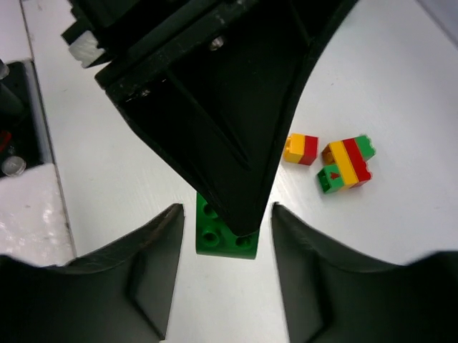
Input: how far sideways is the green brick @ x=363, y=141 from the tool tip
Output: 189 millimetres right
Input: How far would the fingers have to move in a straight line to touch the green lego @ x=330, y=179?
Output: approximately 259 millimetres
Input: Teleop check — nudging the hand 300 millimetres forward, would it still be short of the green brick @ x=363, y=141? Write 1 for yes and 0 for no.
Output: 0
